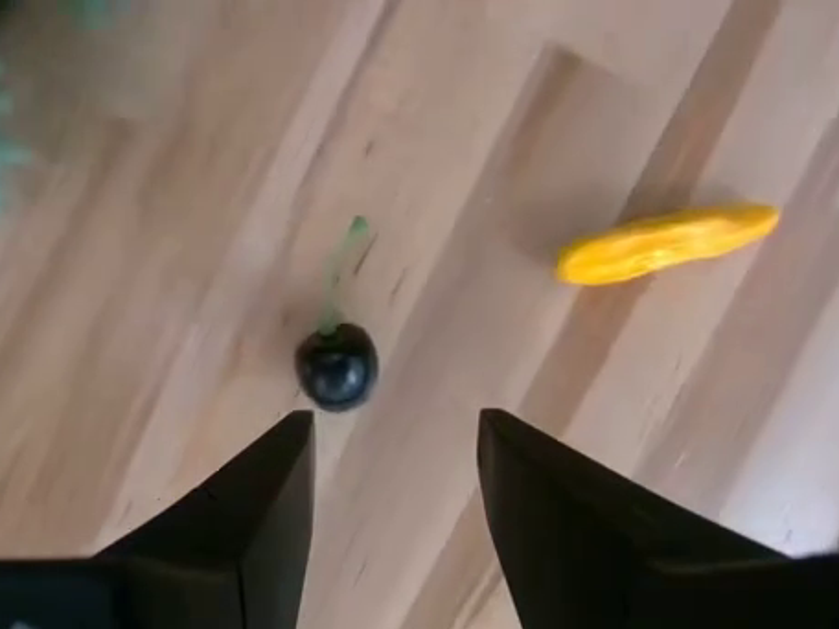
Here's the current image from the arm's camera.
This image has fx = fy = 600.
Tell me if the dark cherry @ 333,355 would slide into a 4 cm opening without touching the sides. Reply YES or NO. YES
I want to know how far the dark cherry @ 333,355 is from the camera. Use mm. about 163 mm
